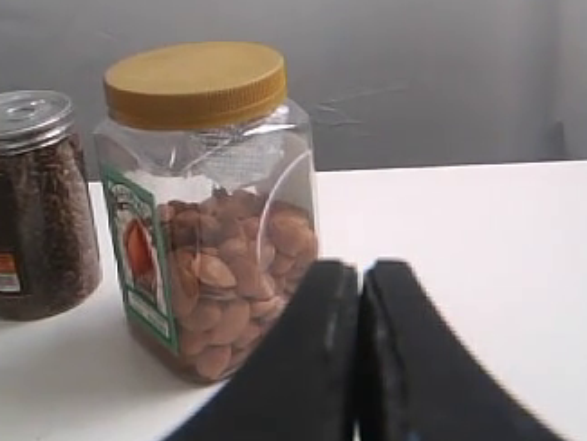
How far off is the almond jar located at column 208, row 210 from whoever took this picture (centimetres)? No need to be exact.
46 cm or so.
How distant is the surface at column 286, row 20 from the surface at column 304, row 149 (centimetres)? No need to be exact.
roughly 48 cm
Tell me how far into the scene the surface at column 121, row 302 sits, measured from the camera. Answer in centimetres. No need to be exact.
It's 57 cm away.
